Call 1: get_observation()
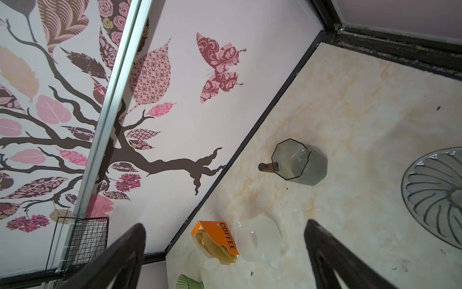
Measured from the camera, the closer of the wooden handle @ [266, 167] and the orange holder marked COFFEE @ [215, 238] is the wooden handle.
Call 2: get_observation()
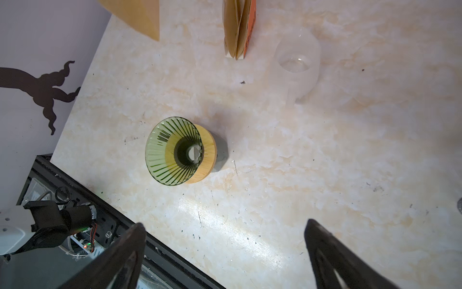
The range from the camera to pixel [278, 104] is 368 mm.
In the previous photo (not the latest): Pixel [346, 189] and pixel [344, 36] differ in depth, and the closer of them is pixel [346, 189].
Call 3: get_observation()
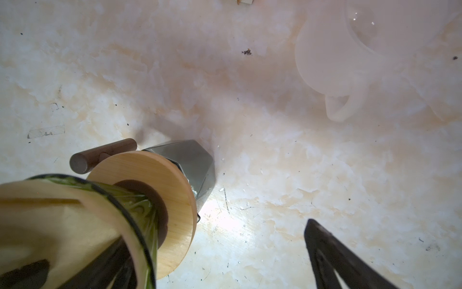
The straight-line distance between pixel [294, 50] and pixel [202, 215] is 247 mm.
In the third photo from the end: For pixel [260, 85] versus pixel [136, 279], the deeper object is pixel [260, 85].
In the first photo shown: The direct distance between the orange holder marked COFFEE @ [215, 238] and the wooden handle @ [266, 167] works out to 272 mm.
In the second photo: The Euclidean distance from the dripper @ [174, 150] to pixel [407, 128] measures 432 mm.
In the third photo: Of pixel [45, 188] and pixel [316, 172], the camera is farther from pixel [316, 172].
